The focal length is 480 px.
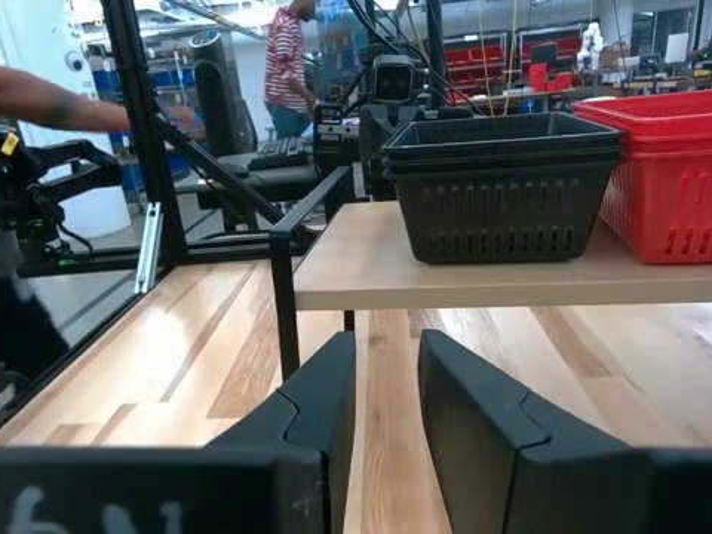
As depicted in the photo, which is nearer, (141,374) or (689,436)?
(689,436)

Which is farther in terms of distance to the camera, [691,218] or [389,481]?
[389,481]

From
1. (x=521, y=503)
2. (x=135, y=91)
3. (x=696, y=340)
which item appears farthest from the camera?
(x=135, y=91)

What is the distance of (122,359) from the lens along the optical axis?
512mm

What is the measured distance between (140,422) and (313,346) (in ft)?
0.589

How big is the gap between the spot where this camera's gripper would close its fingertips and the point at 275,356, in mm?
397

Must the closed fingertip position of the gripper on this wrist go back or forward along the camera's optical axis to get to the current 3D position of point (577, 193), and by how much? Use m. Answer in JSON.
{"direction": "forward", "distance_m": 0.128}

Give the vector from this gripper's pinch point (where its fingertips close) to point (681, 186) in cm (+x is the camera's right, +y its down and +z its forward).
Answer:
(14.5, -5.7, 11.7)

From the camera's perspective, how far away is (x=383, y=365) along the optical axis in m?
0.458

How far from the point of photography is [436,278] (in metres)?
0.257

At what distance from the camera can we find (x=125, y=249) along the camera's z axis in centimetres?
79.4

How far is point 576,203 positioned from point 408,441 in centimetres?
21.1

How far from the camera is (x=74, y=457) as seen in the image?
0.033 m

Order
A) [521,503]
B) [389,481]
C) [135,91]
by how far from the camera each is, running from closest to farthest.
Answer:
[521,503], [389,481], [135,91]

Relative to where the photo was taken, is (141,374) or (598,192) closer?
(598,192)

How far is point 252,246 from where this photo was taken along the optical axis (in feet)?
2.637

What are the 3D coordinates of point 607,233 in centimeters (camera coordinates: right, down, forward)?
(15.4, -2.0, 29.7)

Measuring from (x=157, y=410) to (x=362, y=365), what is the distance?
19.1cm

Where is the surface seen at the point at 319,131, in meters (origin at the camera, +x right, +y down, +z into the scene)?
(-0.044, -0.163, 0.572)

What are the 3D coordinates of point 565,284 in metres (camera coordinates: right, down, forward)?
(0.103, 0.008, 0.239)

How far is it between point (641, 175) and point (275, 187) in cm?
108.2

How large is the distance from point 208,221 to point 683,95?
32.99 inches

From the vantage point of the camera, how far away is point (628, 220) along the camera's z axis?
26.6 centimetres

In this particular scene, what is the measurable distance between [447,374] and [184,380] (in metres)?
0.428

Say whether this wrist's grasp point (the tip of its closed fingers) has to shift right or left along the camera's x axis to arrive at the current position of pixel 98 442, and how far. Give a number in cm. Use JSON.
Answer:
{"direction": "left", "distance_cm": 22.0}

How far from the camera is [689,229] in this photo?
237 mm

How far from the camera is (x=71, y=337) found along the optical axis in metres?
0.572
